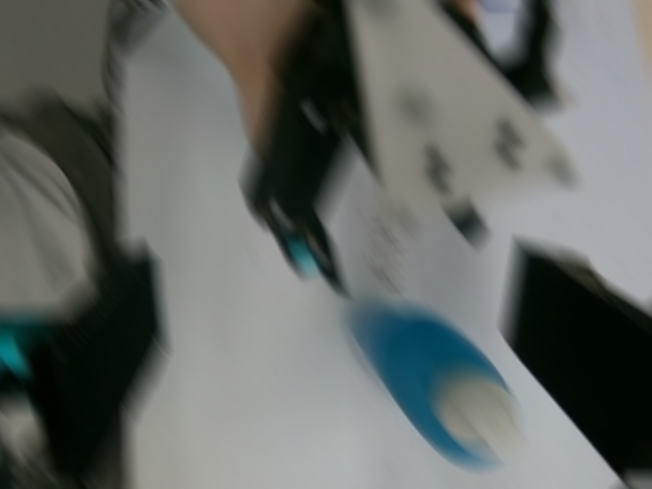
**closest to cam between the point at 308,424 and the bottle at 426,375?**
In the depth comparison of the point at 308,424 and the bottle at 426,375, the closer one is the bottle at 426,375.

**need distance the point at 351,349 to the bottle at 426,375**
A straight line from the point at 351,349 to the bottle at 426,375 would be 18.6 centimetres long.

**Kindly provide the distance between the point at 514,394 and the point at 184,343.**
A straight line from the point at 514,394 to the point at 184,343 would be 29.0 centimetres long.

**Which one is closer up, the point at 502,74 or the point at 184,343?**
Of the point at 502,74 and the point at 184,343, the one in front from the camera's view is the point at 502,74.

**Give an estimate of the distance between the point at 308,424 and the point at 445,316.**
Going straight from the point at 308,424 to the point at 445,316 covers 15.2 centimetres.

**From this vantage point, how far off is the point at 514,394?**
The point at 514,394 lies at roughly 39.5 centimetres from the camera.

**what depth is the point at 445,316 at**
The distance from the camera to the point at 445,316 is 40.1 centimetres.

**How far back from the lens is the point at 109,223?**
The photo places the point at 109,223 at a depth of 44.2 centimetres.

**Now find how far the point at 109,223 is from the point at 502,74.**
As the crow flies, the point at 502,74 to the point at 109,223 is 41.4 centimetres.

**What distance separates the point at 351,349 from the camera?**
The z-distance from the camera to the point at 351,349 is 39.2 centimetres.

